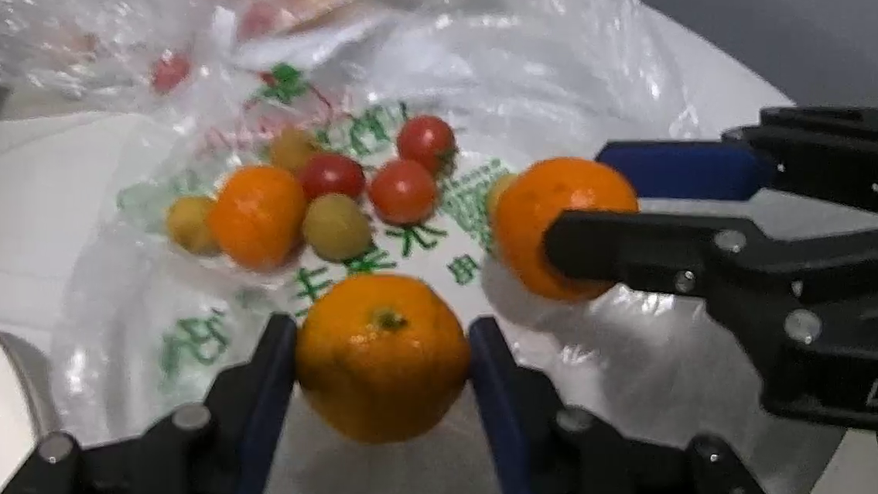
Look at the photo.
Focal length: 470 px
Question: Ignore everything else; how wide is the orange at pixel column 380, row 344?
Answer: 4.2 cm

Question: How far is the orange at pixel column 380, row 344 from me, looking through this camera?
Answer: 10.3 cm

